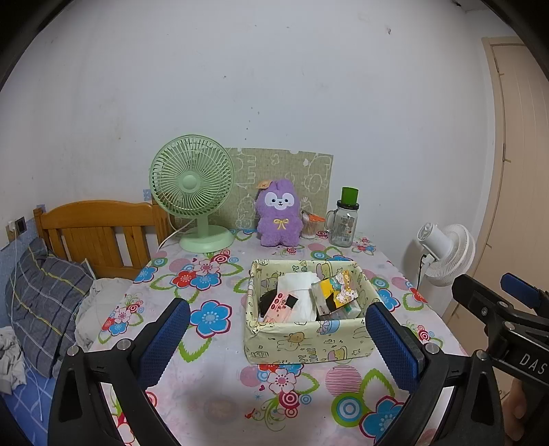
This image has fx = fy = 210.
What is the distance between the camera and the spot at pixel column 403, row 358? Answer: 6.5cm
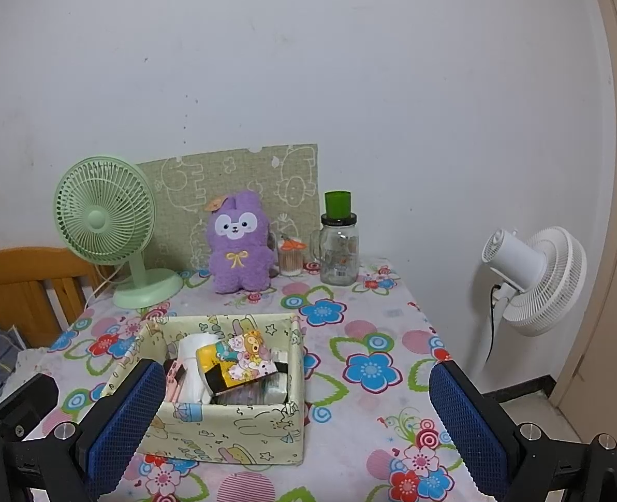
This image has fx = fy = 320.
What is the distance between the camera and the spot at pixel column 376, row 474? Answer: 25.7cm
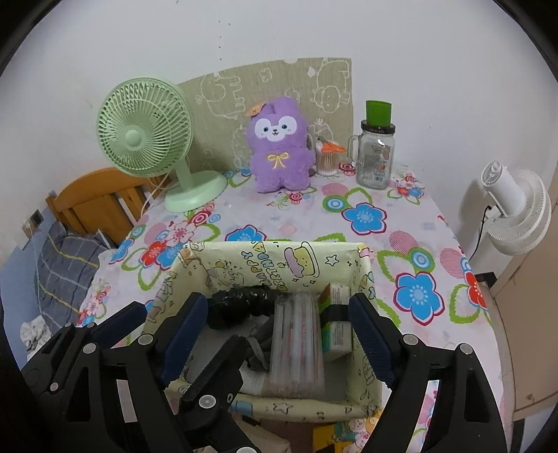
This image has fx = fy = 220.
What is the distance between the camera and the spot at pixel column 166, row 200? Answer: 48.8cm
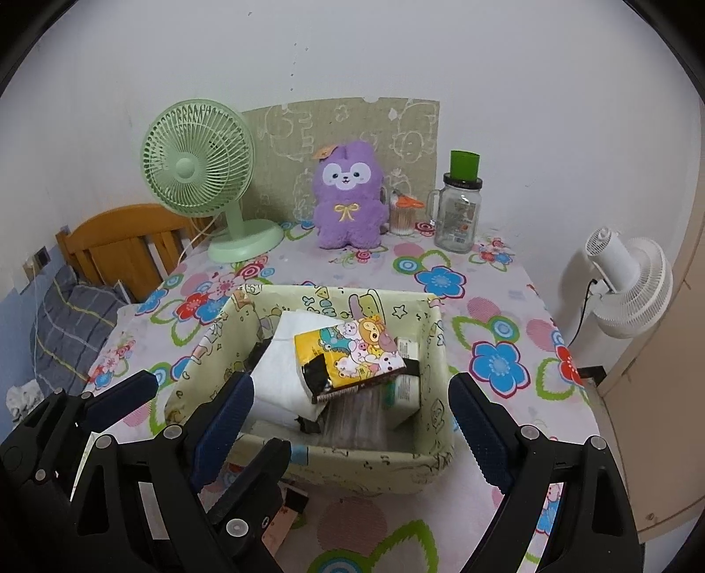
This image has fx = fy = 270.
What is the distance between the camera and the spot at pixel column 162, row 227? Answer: 62.0cm
